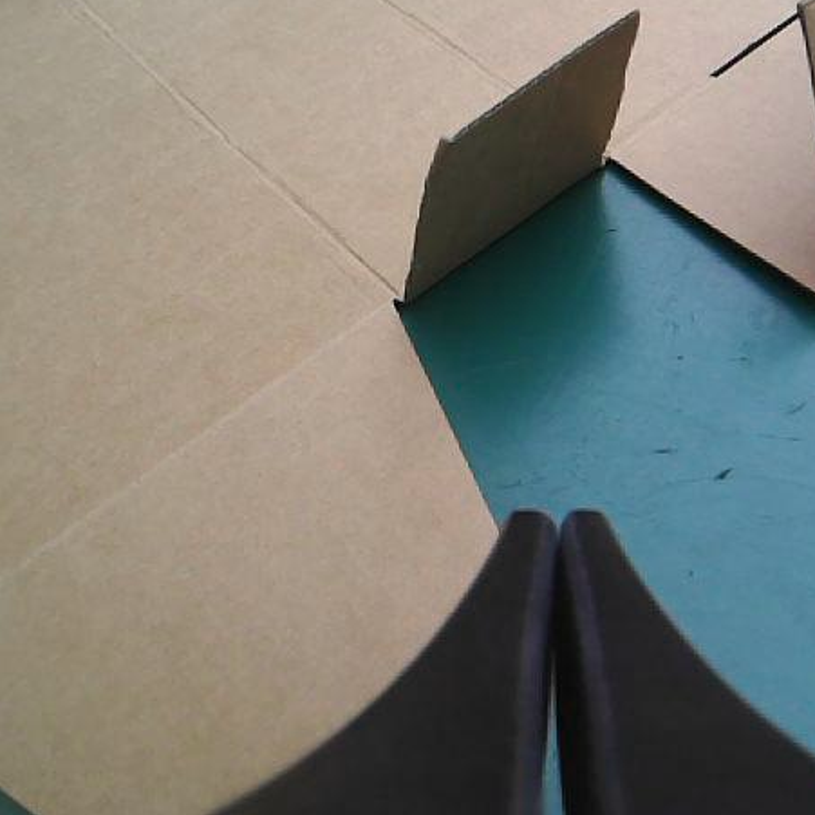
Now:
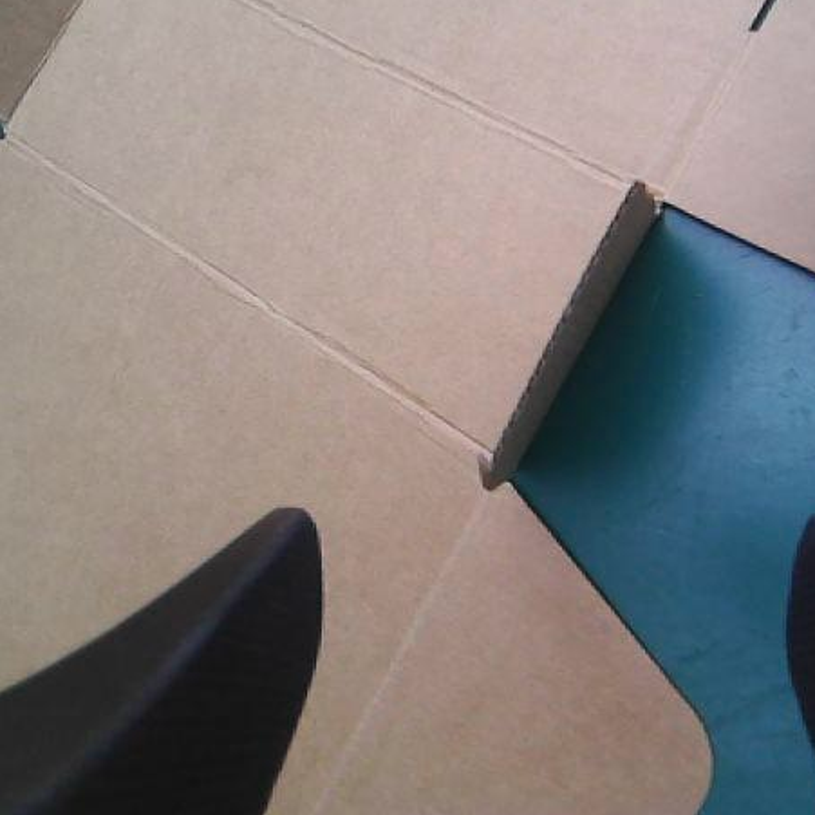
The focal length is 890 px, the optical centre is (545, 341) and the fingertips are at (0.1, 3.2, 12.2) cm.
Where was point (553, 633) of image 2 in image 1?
[387, 436]
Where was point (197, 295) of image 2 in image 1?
[160, 113]
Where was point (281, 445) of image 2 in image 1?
[182, 238]
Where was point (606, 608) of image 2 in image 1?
[445, 428]
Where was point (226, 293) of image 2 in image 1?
[189, 119]
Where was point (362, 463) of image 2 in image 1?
[258, 268]
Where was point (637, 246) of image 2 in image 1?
[574, 180]
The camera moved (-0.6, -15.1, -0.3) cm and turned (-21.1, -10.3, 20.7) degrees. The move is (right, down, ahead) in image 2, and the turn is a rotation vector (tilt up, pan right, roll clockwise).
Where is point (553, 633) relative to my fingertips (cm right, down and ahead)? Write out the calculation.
Same point in image 1: (387, 436)
Lens distortion: small
Corrected for the turn = (387, 436) rotated by (21.1, 10.3, -20.7) degrees = (530, 132)
Parallax in y = 132 - 633 = -501 px
Pixels from centre = 132 - 341 = -209 px
Depth = (focal length * move down - pixels from centre * move ahead) / parallax = (890 * (-15.1) - (-209) * (-0.3)) / (-501) = (-13439 - 62.7) / (-501) = -13501.7 / (-501) = 26.9 cm
Right of the camera = (x - centre x) * depth / focal length = (553 - 545) * 26.9 / 890 = 0.2 cm
Down from the camera = (y - centre y) * depth / focal length = (633 - 341) * 26.9 / 890 = 8.8 cm
Offset = (right, down, depth) - fingertips = (0.2, 8.8, 26.9) - (0.1, 3.2, 12.2) = (0.1, 5.6, 14.7) cm
Would closing now pinch that exact spot? no
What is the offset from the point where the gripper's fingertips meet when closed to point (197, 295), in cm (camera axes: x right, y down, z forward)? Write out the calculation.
Same point in image 1: (160, 113)
Lens distortion: small
Corrected for the turn = (160, 113) rotated by (21.1, 10.3, -20.7) degrees = (177, -105)
Parallax in y = -105 - 295 = -400 px
Pixels from centre = -105 - 341 = -446 px
Depth = (focal length * move down - pixels from centre * move ahead) / parallax = (890 * (-15.1) - (-446) * (-0.3)) / (-400) = (-13439 - 133.8) / (-400) = -13572.8 / (-400) = 33.9 cm
Right of the camera = (x - centre x) * depth / focal length = (197 - 545) * 33.9 / 890 = -13.3 cm
Down from the camera = (y - centre y) * depth / focal length = (295 - 341) * 33.9 / 890 = -1.8 cm
Offset = (right, down, depth) - fingertips = (-13.3, -1.8, 33.9) - (0.1, 3.2, 12.2) = (-13.4, -5.0, 21.7) cm
Would closing now pinch that exact spot? no
